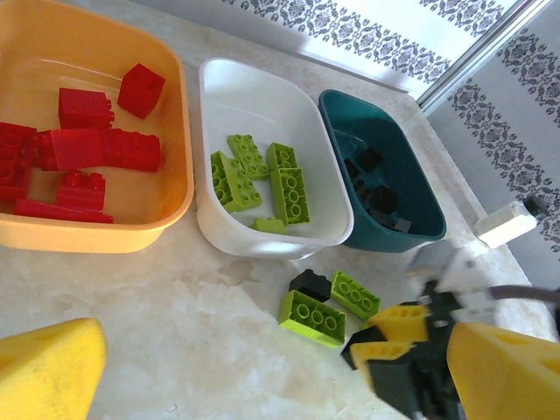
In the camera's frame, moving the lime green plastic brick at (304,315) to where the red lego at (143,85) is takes 162 mm left, 228 mm up and 22 mm forward.
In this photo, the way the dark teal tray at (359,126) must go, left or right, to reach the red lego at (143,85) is left.
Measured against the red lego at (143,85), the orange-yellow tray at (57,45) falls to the left in the image.
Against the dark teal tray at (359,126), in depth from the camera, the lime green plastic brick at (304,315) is closer.
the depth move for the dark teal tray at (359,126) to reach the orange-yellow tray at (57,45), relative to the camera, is closer
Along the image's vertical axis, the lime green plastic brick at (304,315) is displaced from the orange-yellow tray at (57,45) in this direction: down.
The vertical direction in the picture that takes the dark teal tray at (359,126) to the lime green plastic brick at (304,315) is down.
